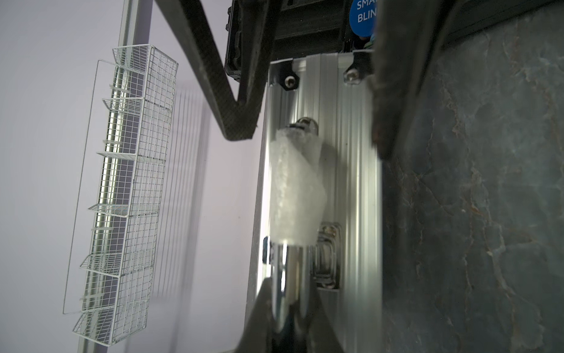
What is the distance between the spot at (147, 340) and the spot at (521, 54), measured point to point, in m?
0.861 m
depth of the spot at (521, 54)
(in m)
0.155 m
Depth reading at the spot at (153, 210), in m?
0.564 m
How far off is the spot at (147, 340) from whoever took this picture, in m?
0.571 m
